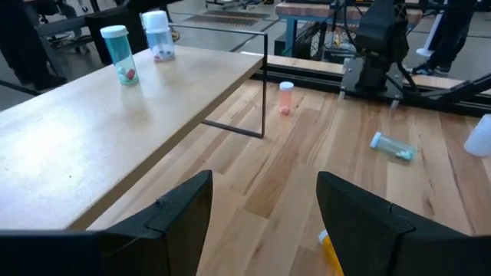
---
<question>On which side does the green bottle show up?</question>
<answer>left</answer>
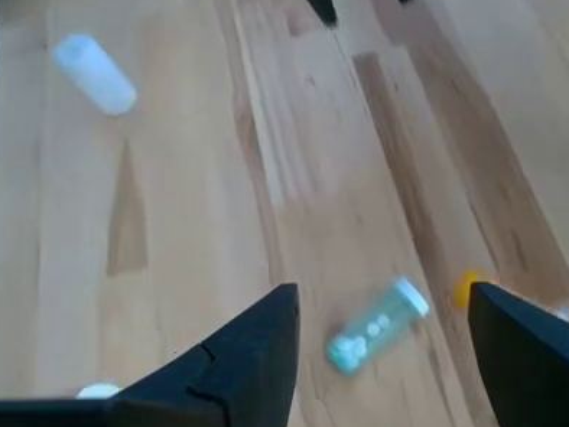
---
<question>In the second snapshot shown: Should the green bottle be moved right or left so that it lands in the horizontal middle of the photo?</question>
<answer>left</answer>
